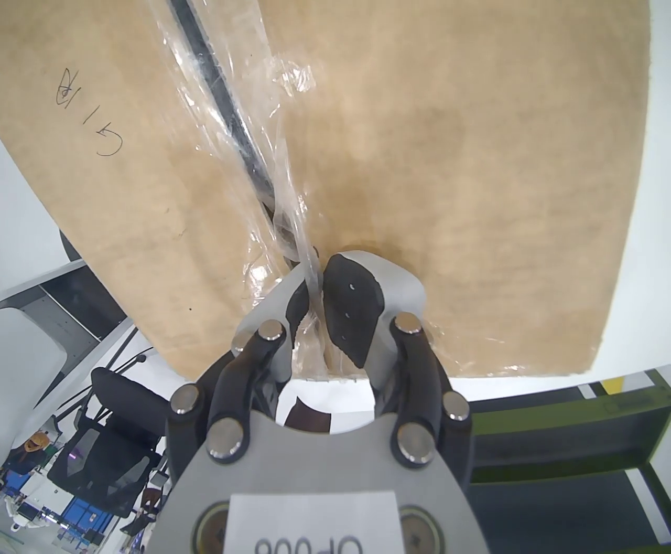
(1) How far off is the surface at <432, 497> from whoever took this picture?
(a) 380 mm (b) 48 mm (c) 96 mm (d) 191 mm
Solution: b
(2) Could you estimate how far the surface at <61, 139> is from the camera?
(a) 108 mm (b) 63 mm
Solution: a
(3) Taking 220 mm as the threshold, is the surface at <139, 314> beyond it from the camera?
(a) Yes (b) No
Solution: b
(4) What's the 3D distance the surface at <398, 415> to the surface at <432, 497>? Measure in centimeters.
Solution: 1.7 cm
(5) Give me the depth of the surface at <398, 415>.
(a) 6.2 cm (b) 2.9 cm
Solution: a
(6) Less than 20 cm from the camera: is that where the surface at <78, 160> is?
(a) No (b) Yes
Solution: b
